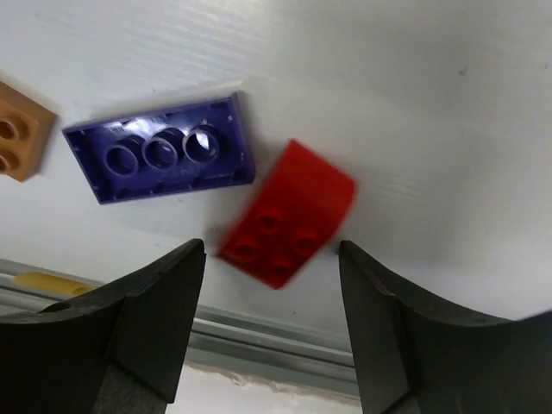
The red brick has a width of 3.4 centimetres.
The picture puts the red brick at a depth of 13.0 centimetres.
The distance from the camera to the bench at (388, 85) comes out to 11.4 centimetres.
